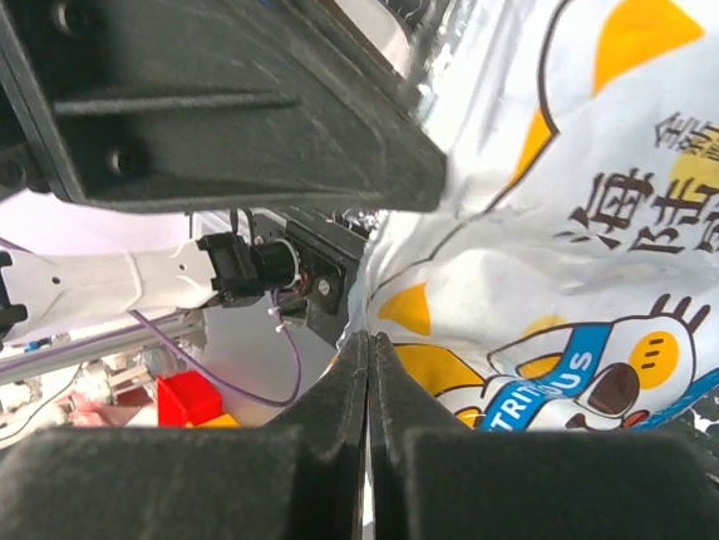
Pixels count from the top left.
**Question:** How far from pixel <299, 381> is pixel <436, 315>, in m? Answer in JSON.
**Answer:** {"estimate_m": 0.600}

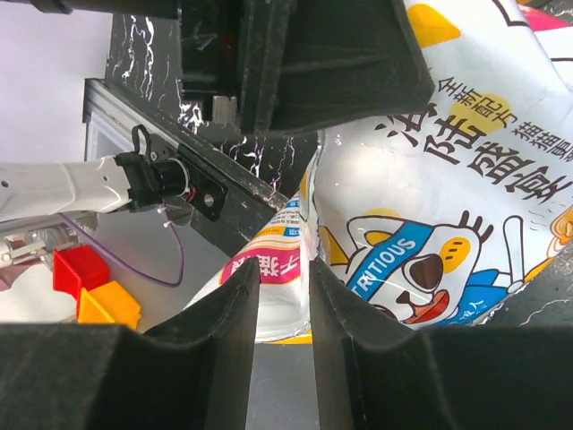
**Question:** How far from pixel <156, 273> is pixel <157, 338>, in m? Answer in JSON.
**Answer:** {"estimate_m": 0.724}

